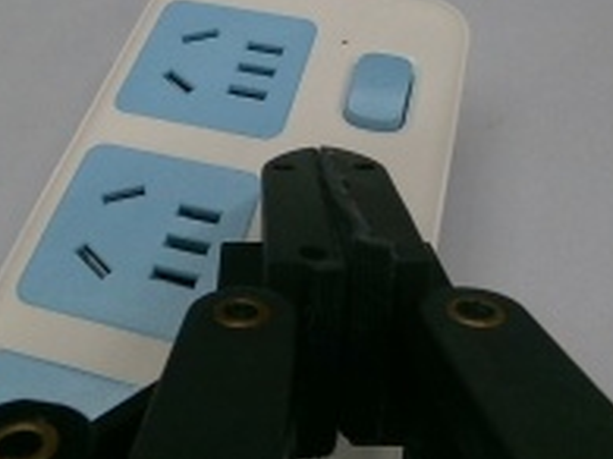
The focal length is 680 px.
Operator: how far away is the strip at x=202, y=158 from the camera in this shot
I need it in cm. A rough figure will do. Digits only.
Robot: 12
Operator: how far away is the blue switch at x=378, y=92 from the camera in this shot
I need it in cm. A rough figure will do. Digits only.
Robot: 13
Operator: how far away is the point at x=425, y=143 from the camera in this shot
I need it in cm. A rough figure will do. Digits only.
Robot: 13
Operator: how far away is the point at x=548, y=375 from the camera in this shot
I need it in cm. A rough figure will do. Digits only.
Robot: 7
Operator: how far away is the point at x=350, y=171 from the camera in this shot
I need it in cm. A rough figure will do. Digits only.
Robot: 10
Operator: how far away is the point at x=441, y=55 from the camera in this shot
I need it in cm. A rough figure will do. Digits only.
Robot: 14
